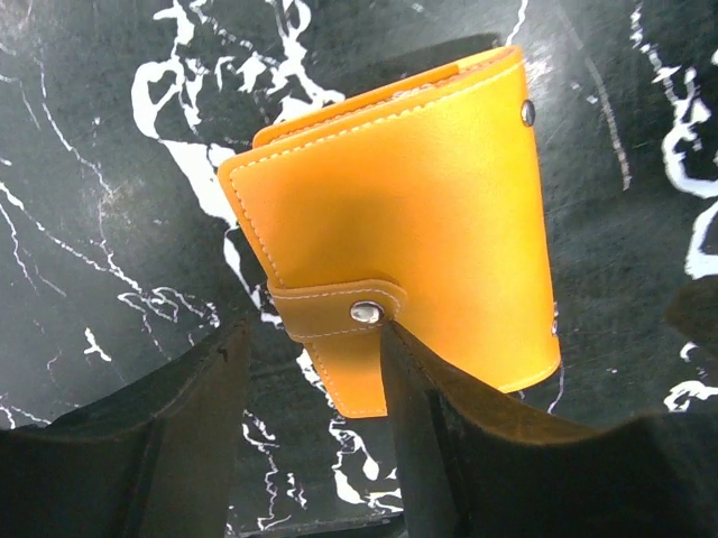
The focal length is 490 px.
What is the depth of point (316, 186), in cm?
12.3
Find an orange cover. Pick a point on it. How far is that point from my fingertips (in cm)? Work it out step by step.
Where the fingertips would meet: pixel (312, 331), depth: about 14.9 cm
Orange cover: pixel (383, 189), depth: about 12.2 cm
Ahead = object depth - fingertip depth = 12.2 - 14.9 = -2.7 cm
Right of the fingertips: about 1.8 cm
Down from the fingertips: about -3.9 cm
Straight-line distance = sqrt(ahead^2 + right^2 + down^2) = sqrt((-2.7)^2 + 1.8^2 + (-3.9)^2) = 5.1 cm
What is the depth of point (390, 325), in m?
0.136
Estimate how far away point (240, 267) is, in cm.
16.0
